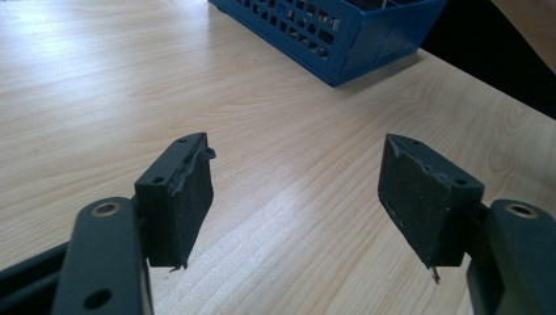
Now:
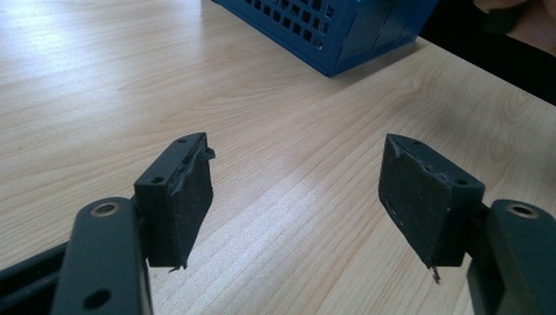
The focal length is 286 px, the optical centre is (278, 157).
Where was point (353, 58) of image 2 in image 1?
[356, 68]
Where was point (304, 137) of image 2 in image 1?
[310, 145]
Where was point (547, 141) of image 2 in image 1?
[545, 152]
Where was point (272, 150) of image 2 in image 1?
[278, 157]
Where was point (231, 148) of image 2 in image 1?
[239, 155]
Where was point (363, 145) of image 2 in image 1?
[367, 153]
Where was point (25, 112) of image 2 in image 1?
[40, 116]
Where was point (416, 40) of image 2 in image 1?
[417, 51]
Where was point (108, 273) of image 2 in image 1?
on the gripper
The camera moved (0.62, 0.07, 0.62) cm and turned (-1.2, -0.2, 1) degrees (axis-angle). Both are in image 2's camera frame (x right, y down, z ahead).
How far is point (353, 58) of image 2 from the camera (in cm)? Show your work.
Match in image 1: (356, 68)
Lens distortion: small
Corrected for the turn = (356, 68) rotated by (1.2, 0.2, -1) degrees = (356, 60)
Parallax in x = 356 - 353 = 3 px, too small to triangulate
Depth ≈ 34.7 cm
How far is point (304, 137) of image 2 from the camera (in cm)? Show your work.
Match in image 1: (310, 145)
Lens distortion: small
Corrected for the turn = (310, 145) rotated by (1.2, 0.2, -1) degrees = (311, 138)
Parallax in x = 311 - 304 = 7 px, too small to triangulate
Depth ≈ 25.6 cm
